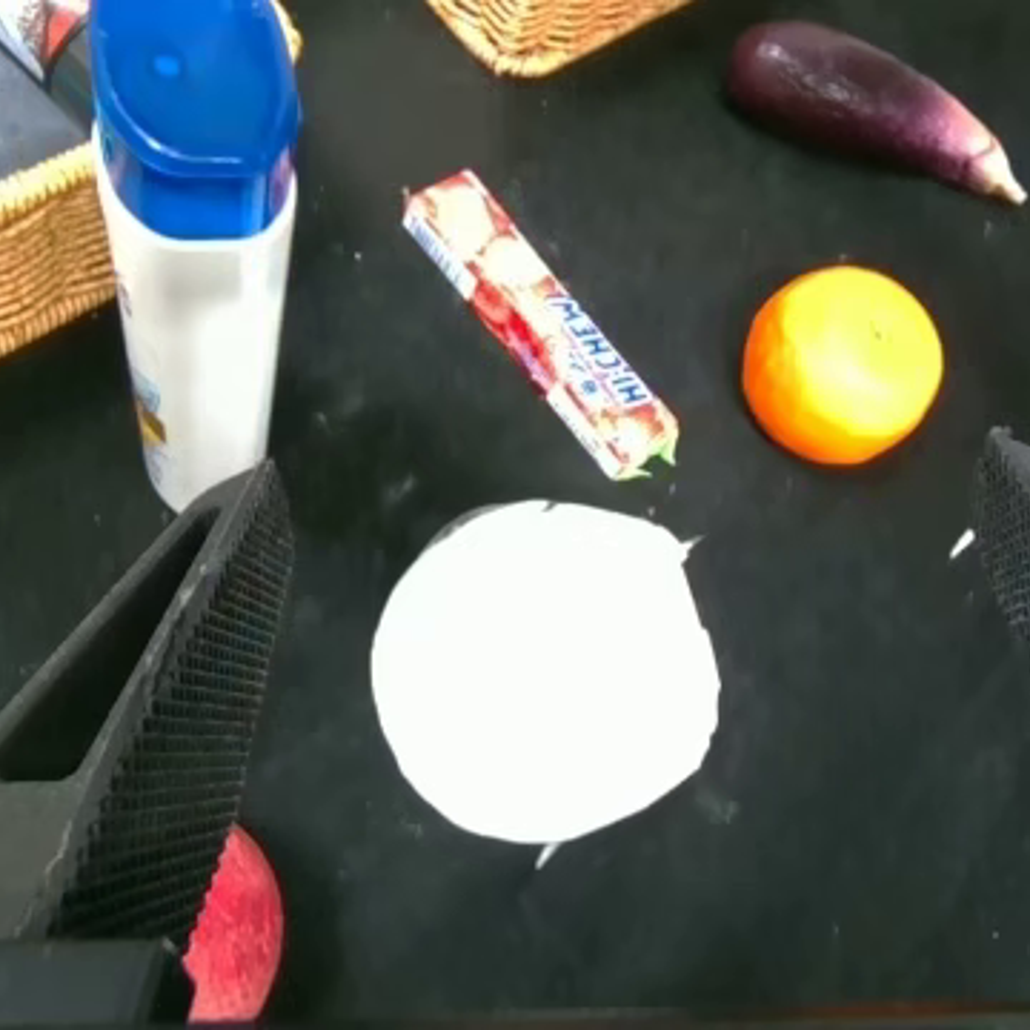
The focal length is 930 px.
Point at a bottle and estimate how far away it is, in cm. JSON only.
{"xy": [193, 133], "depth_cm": 14.6}
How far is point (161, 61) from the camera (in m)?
0.148
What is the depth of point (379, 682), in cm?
27.9
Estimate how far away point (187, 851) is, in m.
0.089
